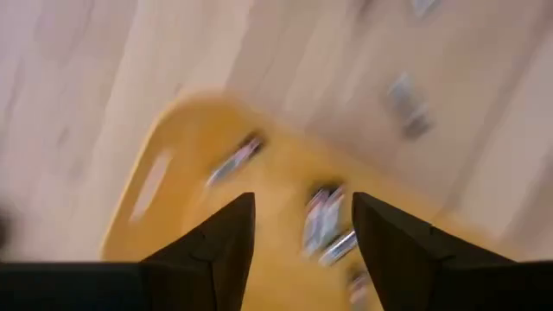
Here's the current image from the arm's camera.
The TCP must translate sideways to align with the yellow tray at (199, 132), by 8 centimeters to the left.
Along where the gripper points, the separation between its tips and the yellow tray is 13 centimeters.
